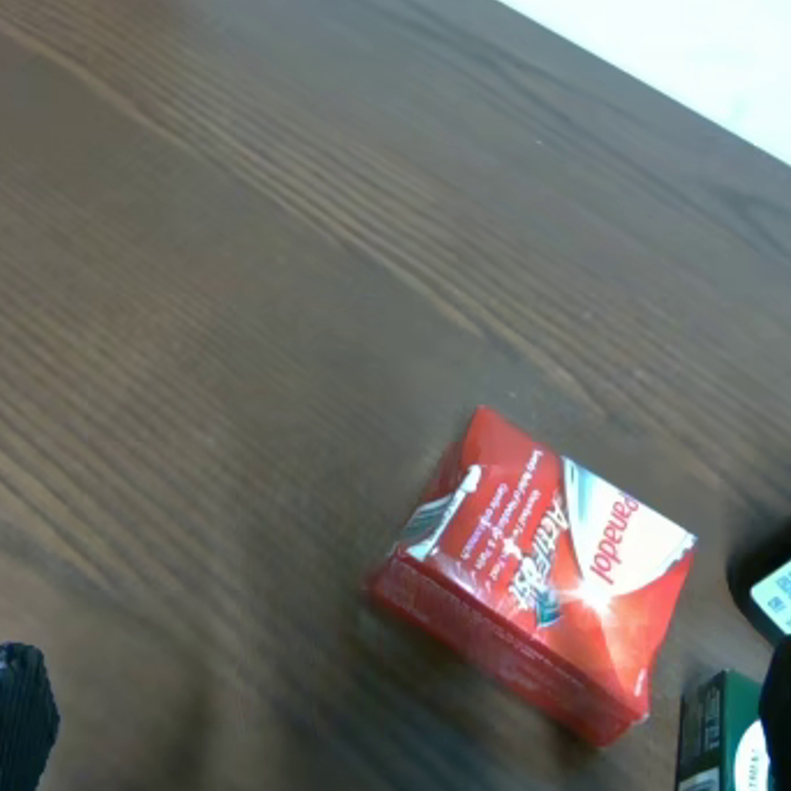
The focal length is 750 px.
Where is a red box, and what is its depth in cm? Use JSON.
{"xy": [535, 567], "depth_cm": 21.9}
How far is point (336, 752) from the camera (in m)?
0.204
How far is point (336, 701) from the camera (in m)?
0.212
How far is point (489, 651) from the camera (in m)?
0.221
